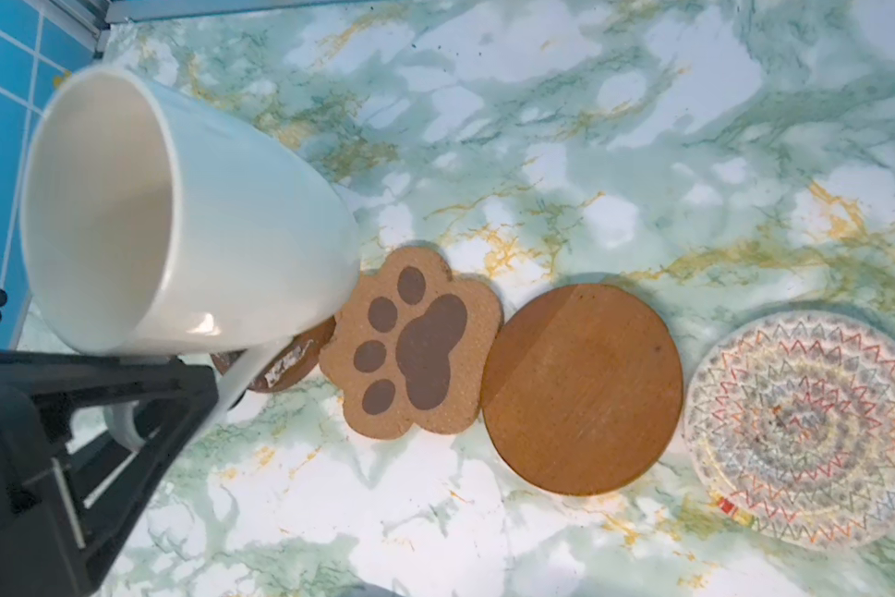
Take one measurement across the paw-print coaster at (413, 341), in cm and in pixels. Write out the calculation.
Real size ≈ 11.6 cm
Opposite edges: (385, 439), (434, 251)
Size in pixels = √((434 - 385)² + (439 - 251)²) = 194 px
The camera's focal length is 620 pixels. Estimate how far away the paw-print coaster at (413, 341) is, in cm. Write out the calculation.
Depth = focal length · real size / size in pixels = 620 · 11.6 / 194 = 37.1 cm
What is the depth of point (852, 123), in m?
0.32
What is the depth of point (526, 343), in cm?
35.4
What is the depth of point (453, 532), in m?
0.36
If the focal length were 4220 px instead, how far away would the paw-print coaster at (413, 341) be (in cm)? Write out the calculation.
Depth = focal length · real size / size in pixels = 4220 · 11.6 / 194 = 252.3 cm
